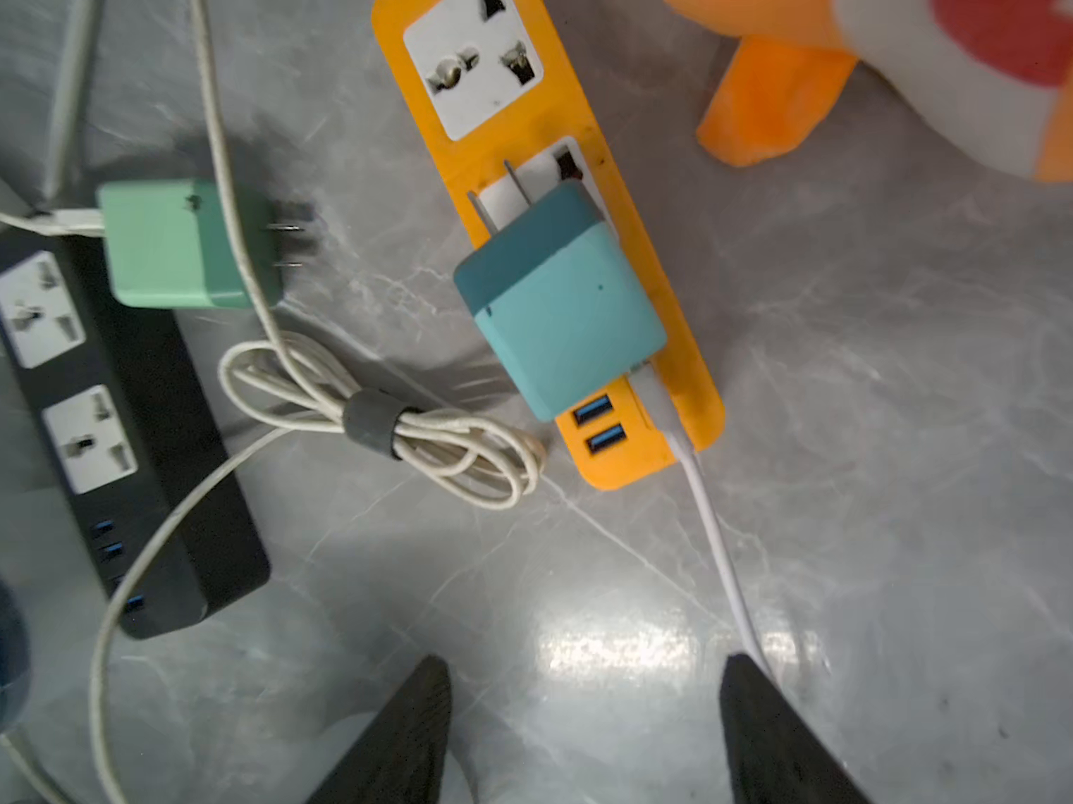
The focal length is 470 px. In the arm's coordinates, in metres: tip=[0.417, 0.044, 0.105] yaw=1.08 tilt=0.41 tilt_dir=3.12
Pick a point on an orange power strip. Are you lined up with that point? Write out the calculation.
Orange power strip: at (627, 467)
Going straight down, the gripper lands at: (619, 526)
Offset right in the image: about 0.006 m
Offset up in the image: about 0.028 m
Image right, in the arm's axes = (cos(yaw), sin(yaw)) = (cos(1.08), sin(1.08)) = (0.471, 0.882)
Image up, in the arm's axes = (-sin(yaw), cos(yaw)) = (-0.882, 0.471)
Move = offset right * image right + offset up * image up = 0.006 * (0.471, 0.882) + 0.028 * (-0.882, 0.471) = (-0.022, 0.018) m
Target = tip + move = (0.417, 0.044) + (-0.022, 0.018) = (0.395, 0.062) m
Length of the move = sqrt((-0.022)^2 + 0.018^2) = 0.028 m
Lined up (within 0.02 m)? 0.028 >= 0.02, so no
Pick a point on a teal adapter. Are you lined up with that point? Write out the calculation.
Teal adapter: at (562, 306)
Going straight down, the gripper lands at: (619, 526)
Offset right in the image: about -0.009 m
Offset up in the image: about 0.072 m
Image right, in the arm's axes = (cos(yaw), sin(yaw)) = (cos(1.08), sin(1.08)) = (0.471, 0.882)
Image up, in the arm's axes = (-sin(yaw), cos(yaw)) = (-0.882, 0.471)
Move = offset right * image right + offset up * image up = -0.009 * (0.471, 0.882) + 0.072 * (-0.882, 0.471) = (-0.068, 0.026) m
Target = tip + move = (0.417, 0.044) + (-0.068, 0.026) = (0.349, 0.070) m
Length of the move = sqrt((-0.068)^2 + 0.026^2) = 0.073 m
Lined up (within 0.02 m)? 0.073 >= 0.02, so no
